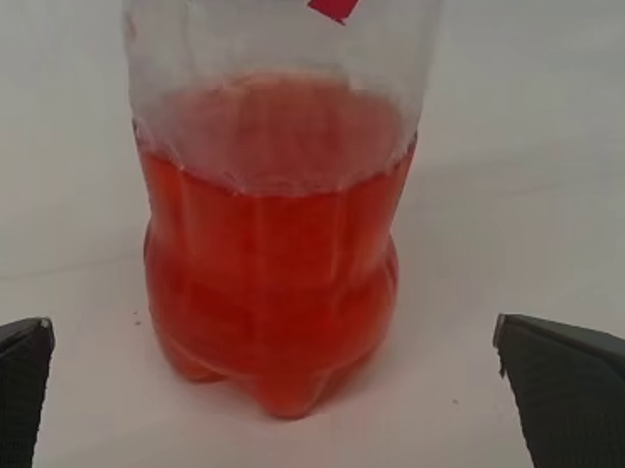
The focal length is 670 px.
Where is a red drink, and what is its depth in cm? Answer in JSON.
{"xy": [269, 252], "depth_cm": 13.7}
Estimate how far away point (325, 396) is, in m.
0.180
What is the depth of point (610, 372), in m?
0.075
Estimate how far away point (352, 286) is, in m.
0.151
